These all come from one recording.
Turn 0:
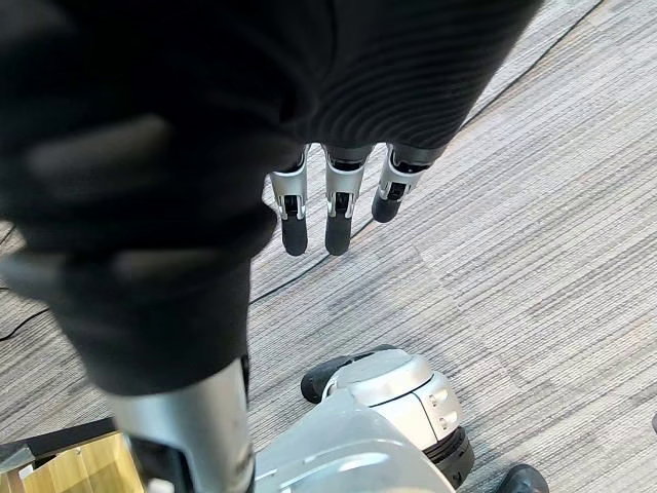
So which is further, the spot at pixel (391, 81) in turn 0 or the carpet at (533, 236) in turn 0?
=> the carpet at (533, 236) in turn 0
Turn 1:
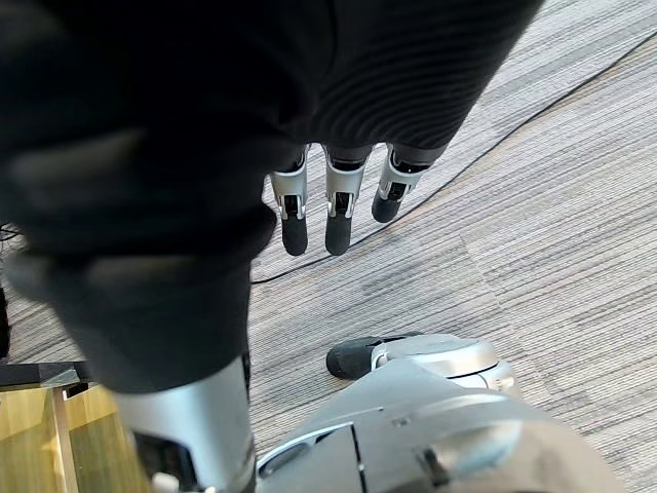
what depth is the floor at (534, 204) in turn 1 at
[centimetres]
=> about 52.3 centimetres
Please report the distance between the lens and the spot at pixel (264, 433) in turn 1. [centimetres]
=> about 55.5 centimetres
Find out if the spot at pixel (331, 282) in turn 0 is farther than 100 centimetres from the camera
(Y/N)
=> N
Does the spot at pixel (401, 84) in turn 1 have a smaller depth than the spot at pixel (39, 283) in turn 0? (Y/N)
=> N
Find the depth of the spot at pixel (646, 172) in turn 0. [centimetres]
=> about 50.3 centimetres
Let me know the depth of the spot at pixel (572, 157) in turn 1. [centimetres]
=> about 52.4 centimetres
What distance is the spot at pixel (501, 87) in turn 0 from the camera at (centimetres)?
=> about 58.4 centimetres
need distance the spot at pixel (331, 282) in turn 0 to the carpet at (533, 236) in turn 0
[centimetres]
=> about 35.3 centimetres
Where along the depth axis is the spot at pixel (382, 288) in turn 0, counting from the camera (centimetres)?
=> about 55.3 centimetres
